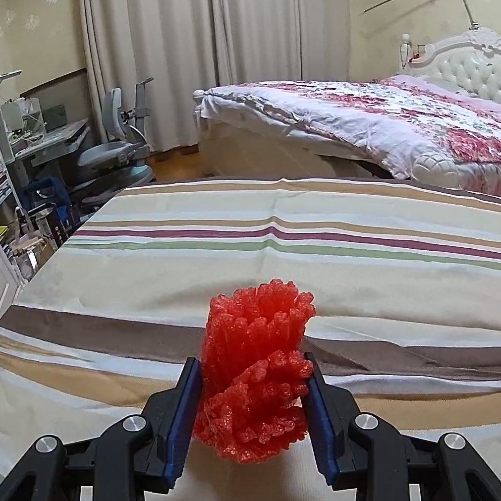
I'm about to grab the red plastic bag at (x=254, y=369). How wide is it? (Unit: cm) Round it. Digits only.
4
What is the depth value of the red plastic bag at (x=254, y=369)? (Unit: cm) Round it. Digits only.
9
